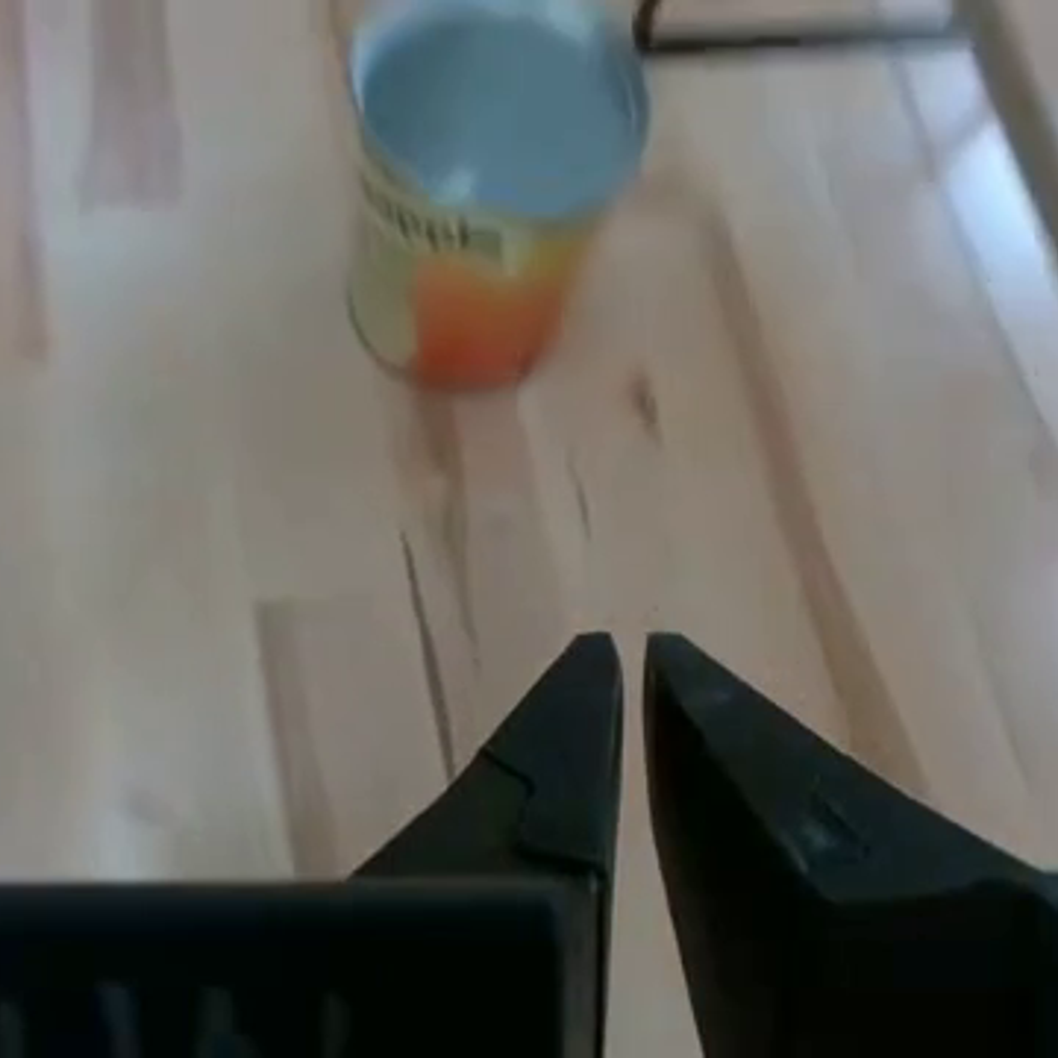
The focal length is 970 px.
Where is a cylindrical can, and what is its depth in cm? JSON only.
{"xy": [501, 101], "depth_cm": 21.6}
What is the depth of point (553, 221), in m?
0.208
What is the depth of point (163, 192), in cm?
29.3
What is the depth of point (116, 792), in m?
0.243
